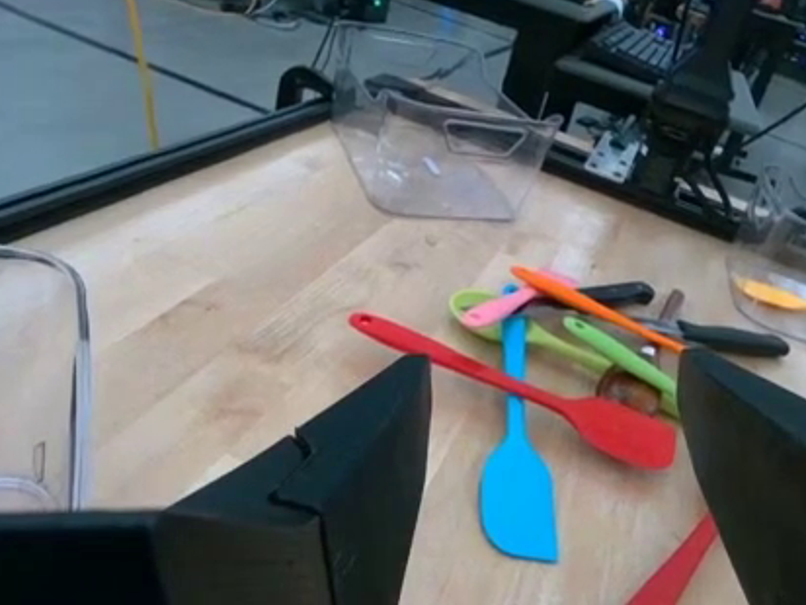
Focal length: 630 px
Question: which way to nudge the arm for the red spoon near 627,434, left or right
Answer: right

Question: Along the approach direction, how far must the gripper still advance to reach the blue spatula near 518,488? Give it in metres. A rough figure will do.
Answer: 0.17 metres

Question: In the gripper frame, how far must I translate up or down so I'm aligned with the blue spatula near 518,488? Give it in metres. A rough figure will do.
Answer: down: 0.17 metres

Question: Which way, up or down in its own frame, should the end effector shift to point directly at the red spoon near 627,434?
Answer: down

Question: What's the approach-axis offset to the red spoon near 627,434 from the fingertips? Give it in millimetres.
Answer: 213 millimetres

